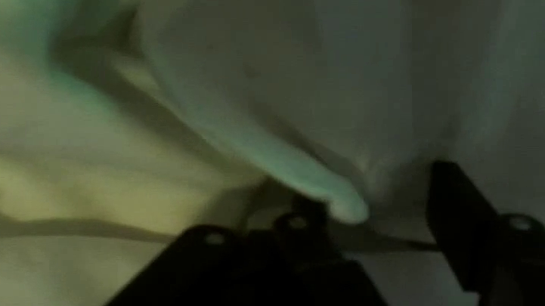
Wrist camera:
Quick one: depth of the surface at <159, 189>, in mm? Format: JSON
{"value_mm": 142}
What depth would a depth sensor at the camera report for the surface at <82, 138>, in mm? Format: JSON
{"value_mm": 129}
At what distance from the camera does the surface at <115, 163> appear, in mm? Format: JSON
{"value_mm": 136}
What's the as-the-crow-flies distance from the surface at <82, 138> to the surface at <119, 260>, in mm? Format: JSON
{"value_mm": 37}
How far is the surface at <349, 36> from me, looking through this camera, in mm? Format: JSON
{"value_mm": 130}
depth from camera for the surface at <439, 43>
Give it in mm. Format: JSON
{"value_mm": 138}
